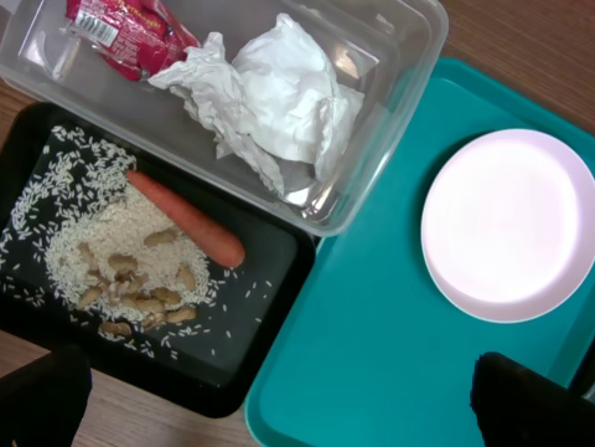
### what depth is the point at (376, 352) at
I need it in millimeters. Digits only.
404

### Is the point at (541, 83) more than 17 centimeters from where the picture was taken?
yes

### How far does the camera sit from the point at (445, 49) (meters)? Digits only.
0.39

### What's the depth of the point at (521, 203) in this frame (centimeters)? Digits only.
41

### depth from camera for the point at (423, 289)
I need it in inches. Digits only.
16

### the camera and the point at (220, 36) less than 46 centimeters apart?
yes

